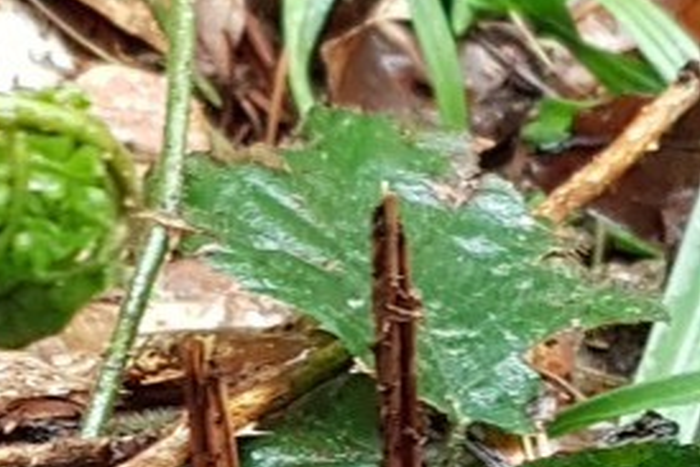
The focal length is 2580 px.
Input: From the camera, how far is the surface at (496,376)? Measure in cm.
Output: 36.0 cm
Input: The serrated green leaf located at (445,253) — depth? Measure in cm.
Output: 37.7 cm
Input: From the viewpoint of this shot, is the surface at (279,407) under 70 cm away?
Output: Yes
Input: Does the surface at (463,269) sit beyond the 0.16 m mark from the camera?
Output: Yes
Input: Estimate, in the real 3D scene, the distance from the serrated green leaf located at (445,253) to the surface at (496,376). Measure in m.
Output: 0.025 m
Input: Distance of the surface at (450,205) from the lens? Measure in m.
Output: 0.386 m
